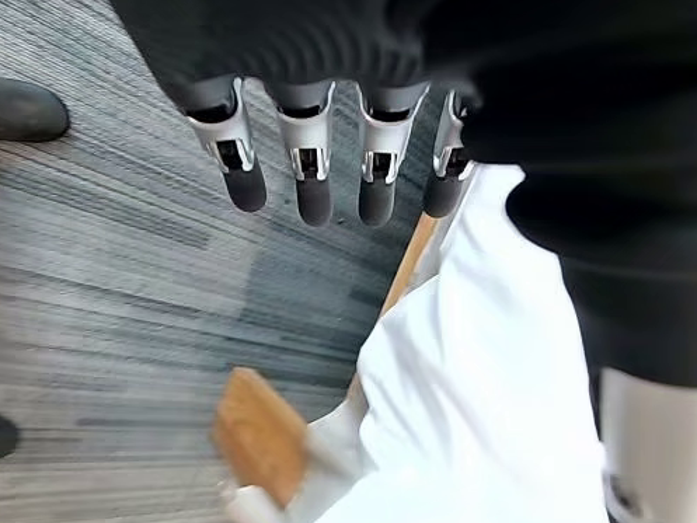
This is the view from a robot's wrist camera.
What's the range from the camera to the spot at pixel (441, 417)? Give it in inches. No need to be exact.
14 in
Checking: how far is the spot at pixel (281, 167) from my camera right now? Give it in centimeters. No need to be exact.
66 cm
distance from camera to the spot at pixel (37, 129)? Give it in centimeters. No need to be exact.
46 cm
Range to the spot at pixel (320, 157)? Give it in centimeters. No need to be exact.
15 cm
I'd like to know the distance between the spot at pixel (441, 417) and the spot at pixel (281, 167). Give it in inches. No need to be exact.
17 in
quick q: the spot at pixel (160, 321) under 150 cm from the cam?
yes
